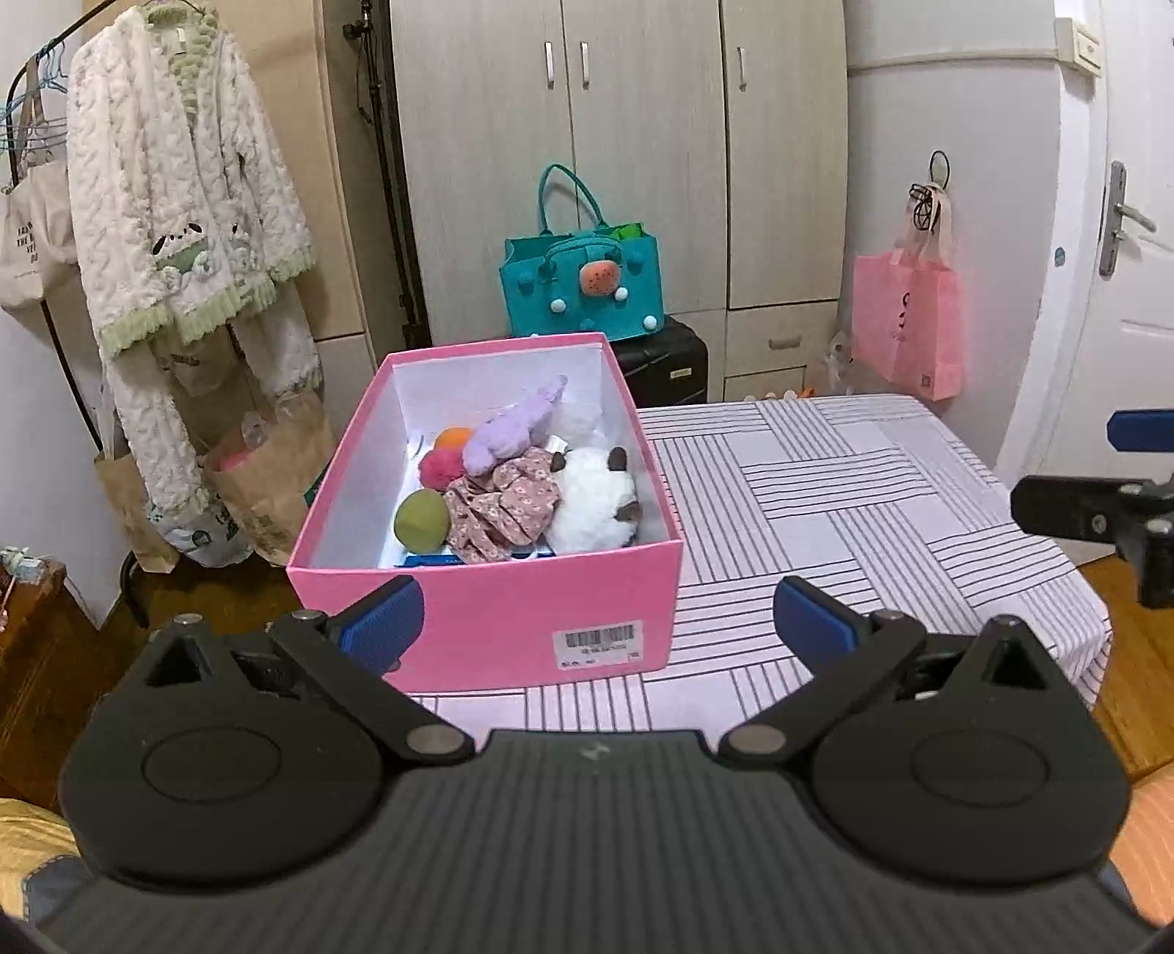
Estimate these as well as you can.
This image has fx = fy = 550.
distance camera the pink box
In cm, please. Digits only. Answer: 26.5
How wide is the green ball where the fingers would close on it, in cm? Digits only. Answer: 4.0
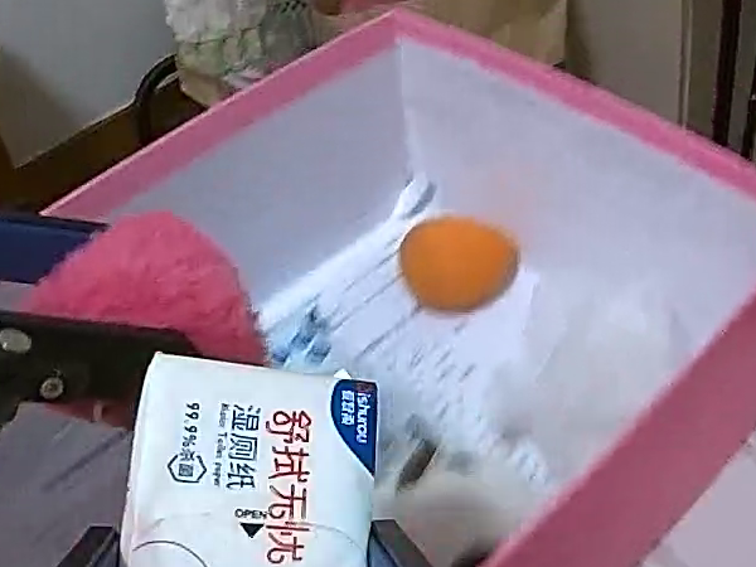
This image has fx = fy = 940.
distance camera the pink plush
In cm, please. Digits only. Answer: 21.5
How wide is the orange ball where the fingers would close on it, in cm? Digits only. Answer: 5.1
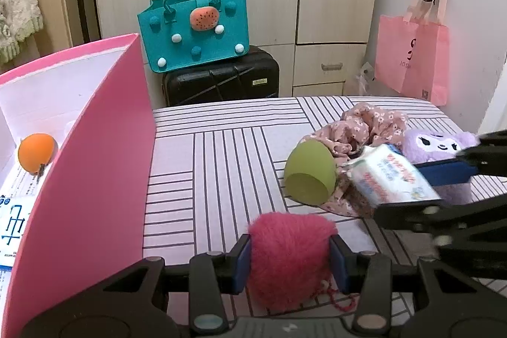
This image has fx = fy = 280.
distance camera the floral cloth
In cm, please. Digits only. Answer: 23.1
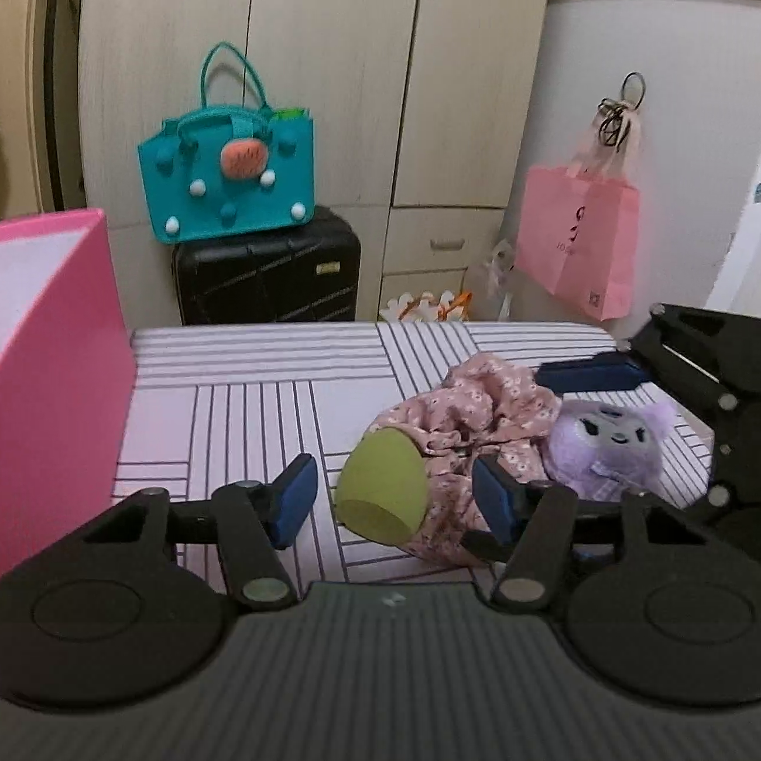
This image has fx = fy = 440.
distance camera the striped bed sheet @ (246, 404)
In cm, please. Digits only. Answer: 23.7
